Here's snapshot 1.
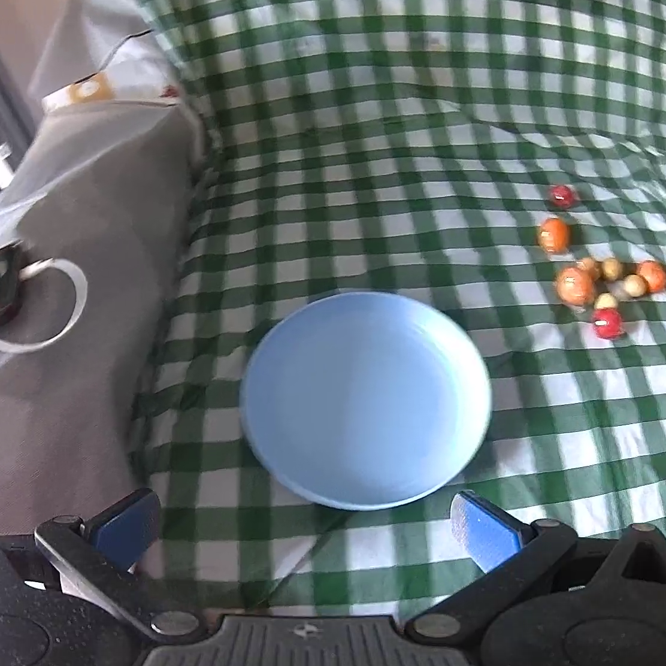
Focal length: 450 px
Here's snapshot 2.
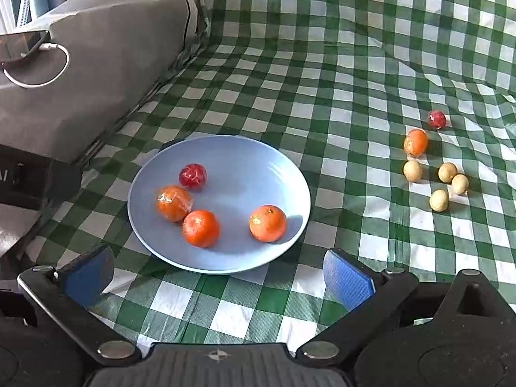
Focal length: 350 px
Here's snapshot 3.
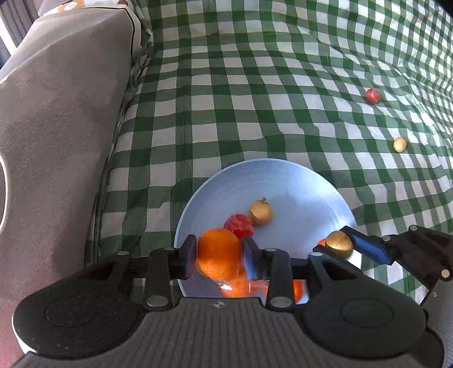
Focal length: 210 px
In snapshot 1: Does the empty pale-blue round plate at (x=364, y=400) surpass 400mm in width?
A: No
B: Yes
A
